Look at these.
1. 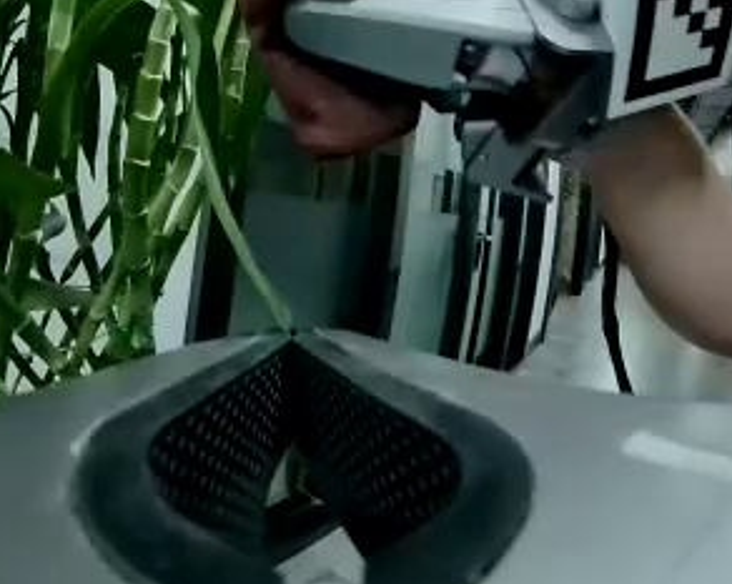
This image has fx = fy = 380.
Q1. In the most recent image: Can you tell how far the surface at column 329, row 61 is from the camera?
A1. 0.136 meters

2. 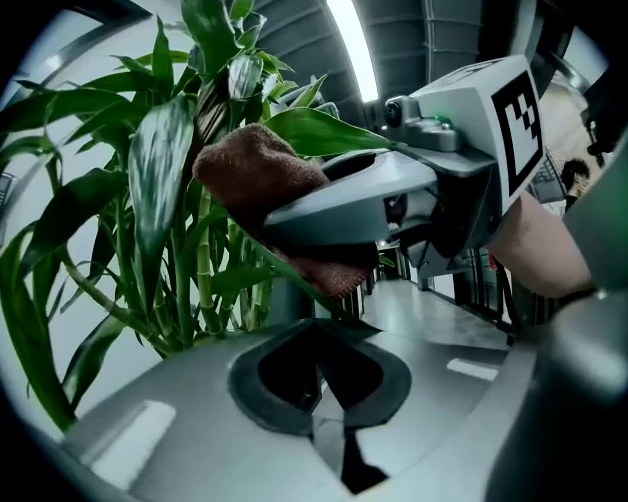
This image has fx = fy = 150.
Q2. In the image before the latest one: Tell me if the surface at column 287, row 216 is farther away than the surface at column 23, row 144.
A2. yes

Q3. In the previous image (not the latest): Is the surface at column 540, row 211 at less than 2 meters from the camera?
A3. no

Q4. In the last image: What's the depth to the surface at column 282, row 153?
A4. 0.097 meters

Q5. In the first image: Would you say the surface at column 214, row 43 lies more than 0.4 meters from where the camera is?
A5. no

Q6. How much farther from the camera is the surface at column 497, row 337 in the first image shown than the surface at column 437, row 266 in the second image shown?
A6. 2.654 meters

